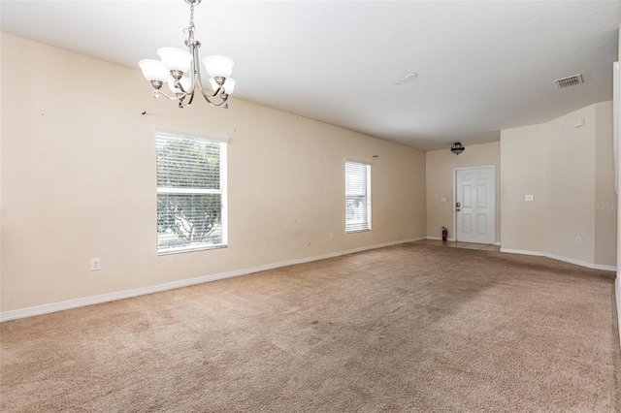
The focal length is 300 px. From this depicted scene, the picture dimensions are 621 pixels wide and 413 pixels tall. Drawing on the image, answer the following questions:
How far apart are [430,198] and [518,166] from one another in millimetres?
2739

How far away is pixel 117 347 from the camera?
2.24 m

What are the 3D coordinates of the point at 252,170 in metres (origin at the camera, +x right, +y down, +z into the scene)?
(-0.91, -0.57, 4.67)

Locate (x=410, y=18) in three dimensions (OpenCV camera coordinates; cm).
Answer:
(85, -160, 253)

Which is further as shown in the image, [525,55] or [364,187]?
[364,187]

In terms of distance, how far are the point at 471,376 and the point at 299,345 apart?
114 cm

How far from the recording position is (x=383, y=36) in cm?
280

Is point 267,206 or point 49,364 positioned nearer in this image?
point 49,364

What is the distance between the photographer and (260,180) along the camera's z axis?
4773 mm

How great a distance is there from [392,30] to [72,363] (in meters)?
3.63

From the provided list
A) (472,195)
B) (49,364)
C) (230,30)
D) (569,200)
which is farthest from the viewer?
(472,195)

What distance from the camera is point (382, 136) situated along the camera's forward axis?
701 cm

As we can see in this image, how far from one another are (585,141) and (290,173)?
5013 millimetres

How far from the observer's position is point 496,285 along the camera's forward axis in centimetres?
381

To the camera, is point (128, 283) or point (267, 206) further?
point (267, 206)

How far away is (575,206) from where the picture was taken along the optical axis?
5.24 meters

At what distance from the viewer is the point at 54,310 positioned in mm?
3004

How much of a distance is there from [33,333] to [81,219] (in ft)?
3.76

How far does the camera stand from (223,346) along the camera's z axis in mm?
2244

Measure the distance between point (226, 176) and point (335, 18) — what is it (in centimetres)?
259

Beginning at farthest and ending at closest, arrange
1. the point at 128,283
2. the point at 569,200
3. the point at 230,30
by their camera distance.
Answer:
the point at 569,200 → the point at 128,283 → the point at 230,30

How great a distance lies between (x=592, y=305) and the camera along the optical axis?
3.04 m

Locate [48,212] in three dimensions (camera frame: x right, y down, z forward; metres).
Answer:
(-2.64, 0.06, 2.99)
